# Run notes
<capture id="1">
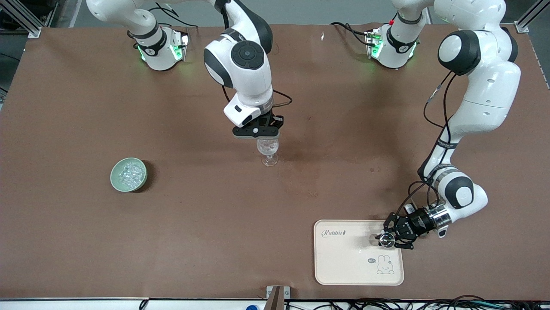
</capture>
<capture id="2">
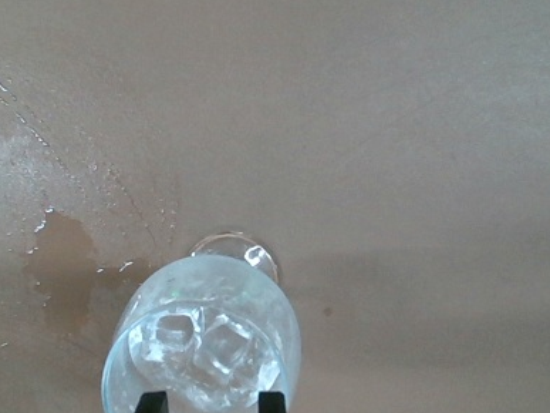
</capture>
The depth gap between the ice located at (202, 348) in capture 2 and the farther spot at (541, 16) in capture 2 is eighteen centimetres.
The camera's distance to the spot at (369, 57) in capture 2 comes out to thirty-seven centimetres.
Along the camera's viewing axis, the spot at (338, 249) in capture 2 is thirty-seven centimetres out.
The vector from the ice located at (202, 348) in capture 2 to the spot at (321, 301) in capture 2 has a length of nineteen centimetres.
